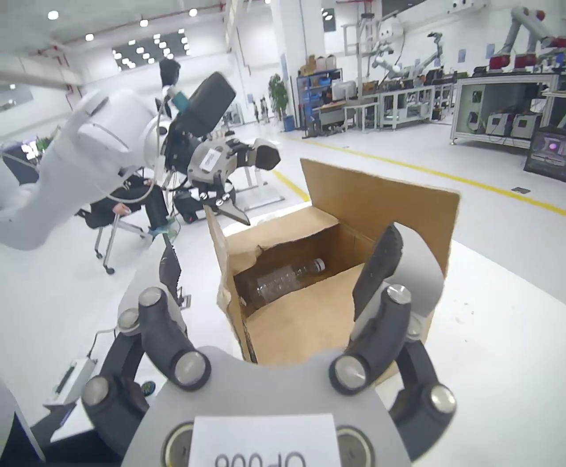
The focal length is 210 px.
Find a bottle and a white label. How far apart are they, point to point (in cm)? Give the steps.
Bottle: pixel (270, 287), depth ≈ 45.1 cm
White label: pixel (293, 440), depth ≈ 4.8 cm
Offset in the image plane ≈ 7.7 cm
Depth offset = 45.1 - 4.8 = 40.3 cm
Straight-line distance = sqrt(offset in the image plane^2 + depth offset^2) = sqrt(7.7^2 + 40.3^2) = 41.0 cm
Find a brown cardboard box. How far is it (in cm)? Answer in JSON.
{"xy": [352, 208], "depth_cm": 35.1}
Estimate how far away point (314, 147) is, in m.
4.368
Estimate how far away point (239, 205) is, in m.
2.517
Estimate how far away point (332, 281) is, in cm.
32.5
